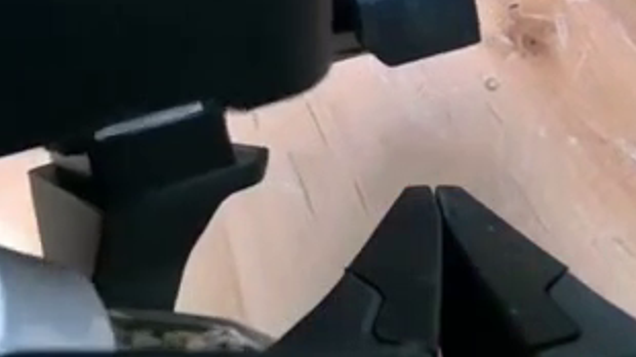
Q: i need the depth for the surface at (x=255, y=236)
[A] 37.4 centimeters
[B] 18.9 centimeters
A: B
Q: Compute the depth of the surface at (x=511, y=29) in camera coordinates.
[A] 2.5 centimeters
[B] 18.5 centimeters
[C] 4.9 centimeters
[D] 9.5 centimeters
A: B
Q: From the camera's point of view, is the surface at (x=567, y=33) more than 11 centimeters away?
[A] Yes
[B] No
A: A
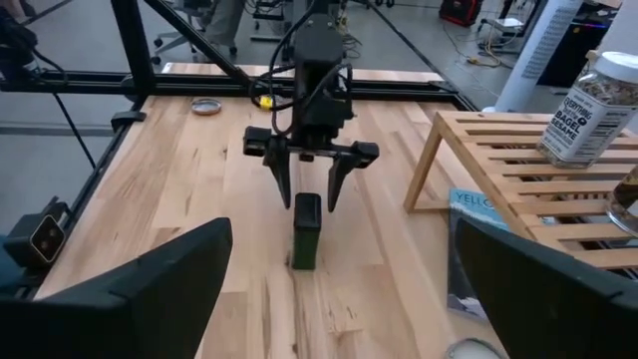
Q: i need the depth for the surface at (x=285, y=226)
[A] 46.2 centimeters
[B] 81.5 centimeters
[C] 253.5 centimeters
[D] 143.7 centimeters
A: A
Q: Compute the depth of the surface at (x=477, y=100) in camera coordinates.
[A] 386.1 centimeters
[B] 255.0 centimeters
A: B
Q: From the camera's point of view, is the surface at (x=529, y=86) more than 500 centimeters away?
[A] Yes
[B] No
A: B
